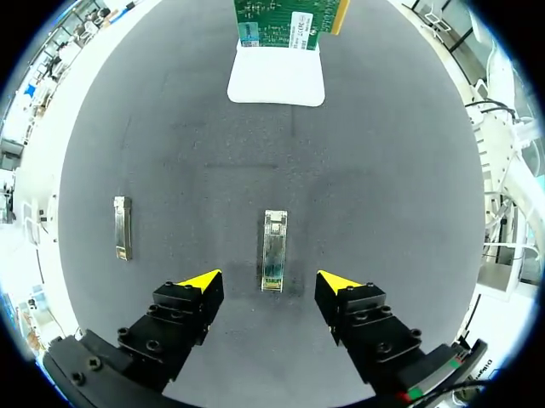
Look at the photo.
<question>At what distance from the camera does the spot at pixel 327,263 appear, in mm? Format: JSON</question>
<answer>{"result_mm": 122}</answer>
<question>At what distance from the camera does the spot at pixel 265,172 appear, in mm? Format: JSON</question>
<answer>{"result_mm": 125}</answer>
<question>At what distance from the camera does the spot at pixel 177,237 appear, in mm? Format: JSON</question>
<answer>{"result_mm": 121}</answer>
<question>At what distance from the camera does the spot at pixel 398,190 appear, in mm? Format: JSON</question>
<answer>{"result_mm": 126}</answer>
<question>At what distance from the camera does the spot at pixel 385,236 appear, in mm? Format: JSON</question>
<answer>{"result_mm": 124}</answer>
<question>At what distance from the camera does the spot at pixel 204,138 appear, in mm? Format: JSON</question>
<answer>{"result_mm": 125}</answer>
